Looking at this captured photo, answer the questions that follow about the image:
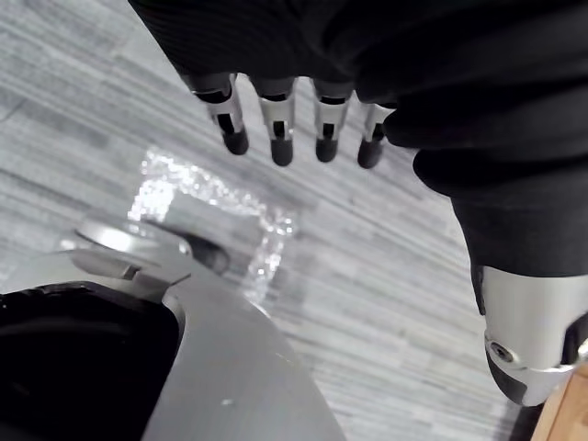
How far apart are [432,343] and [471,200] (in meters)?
0.84

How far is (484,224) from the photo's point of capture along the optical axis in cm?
6.4

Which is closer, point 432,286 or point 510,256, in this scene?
point 510,256

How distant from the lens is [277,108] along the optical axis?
137 mm

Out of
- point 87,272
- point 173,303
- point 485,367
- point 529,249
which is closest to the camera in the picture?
point 529,249

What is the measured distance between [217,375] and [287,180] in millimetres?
554

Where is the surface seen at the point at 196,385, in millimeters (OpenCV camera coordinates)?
(-31, 46, 81)

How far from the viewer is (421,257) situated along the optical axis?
747 mm

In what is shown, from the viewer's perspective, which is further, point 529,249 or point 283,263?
point 283,263

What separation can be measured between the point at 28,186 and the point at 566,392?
1.35 meters

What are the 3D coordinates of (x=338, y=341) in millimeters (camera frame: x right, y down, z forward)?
(91, 282, 685)

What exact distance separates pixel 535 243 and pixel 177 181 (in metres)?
0.59

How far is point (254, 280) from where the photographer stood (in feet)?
2.01

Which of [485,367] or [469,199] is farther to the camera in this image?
[485,367]

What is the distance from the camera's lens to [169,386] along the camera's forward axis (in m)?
0.07

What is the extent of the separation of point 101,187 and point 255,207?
0.947 ft

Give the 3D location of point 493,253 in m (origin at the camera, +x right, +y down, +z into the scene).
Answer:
(0.047, 0.006, 0.067)

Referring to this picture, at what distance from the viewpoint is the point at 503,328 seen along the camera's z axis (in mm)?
82

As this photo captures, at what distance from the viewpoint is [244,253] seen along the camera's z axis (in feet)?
1.98

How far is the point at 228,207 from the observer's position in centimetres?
58.8

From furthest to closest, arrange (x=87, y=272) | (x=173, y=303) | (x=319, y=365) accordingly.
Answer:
(x=319, y=365)
(x=87, y=272)
(x=173, y=303)

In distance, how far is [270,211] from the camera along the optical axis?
0.62 m

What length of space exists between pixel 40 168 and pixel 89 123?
0.378ft
